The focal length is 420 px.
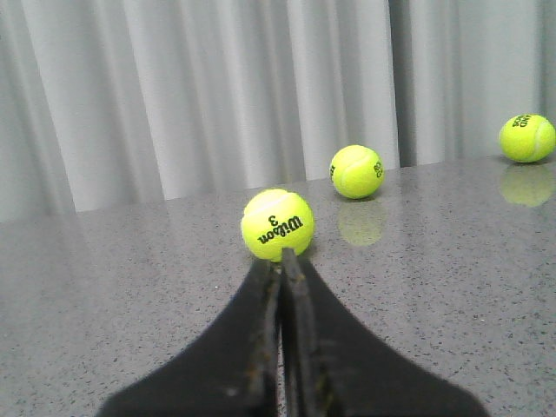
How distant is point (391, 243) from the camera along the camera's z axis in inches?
15.79

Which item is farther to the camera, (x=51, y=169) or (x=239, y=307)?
(x=51, y=169)

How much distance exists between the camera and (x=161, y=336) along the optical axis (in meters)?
0.31

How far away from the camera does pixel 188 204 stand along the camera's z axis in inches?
25.30

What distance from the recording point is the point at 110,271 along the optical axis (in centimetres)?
43.9

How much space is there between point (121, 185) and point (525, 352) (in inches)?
23.80

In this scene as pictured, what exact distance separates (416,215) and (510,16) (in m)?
0.36

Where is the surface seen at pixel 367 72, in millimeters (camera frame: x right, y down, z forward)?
(133, -173, 635)

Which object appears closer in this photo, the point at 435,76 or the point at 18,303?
the point at 18,303

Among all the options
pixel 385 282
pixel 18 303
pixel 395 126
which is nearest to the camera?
pixel 385 282

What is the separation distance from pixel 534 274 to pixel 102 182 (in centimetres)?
59.5

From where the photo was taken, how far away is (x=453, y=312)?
0.29 metres

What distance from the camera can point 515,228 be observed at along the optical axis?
1.293 ft

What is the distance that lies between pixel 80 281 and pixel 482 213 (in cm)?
41.1

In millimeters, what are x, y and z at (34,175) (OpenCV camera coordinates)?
(-392, -23, 690)

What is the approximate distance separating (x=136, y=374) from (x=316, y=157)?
1.481 ft

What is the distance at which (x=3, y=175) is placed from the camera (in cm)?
67.0

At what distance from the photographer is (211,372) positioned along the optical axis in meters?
0.07

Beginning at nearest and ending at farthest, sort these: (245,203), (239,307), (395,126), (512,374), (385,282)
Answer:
(239,307)
(512,374)
(385,282)
(245,203)
(395,126)

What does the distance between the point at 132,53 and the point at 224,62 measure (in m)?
0.13

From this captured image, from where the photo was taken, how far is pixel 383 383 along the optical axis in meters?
0.06

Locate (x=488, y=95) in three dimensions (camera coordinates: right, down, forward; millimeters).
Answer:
(321, -143, 657)

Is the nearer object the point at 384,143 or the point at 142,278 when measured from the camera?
the point at 142,278
